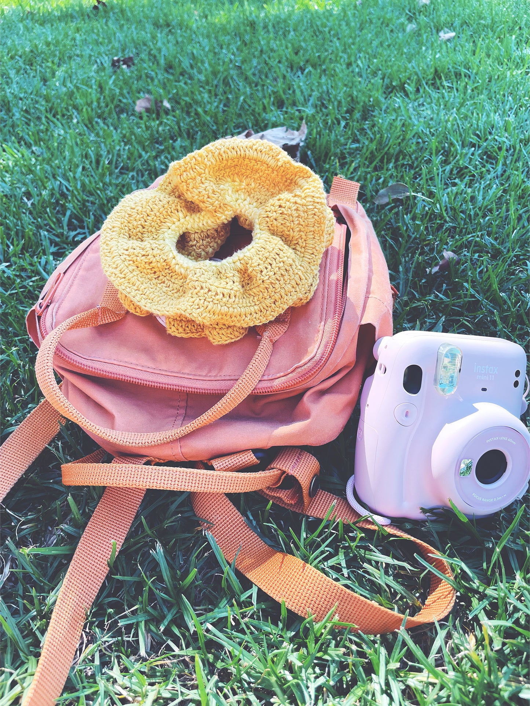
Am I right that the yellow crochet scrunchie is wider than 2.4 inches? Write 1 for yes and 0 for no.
1
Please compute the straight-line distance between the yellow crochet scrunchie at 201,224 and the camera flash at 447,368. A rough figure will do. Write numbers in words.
Eight inches
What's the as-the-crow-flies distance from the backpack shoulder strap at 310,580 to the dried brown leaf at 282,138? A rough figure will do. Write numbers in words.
Seventeen inches
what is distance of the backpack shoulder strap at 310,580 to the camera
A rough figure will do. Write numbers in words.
Fifteen inches
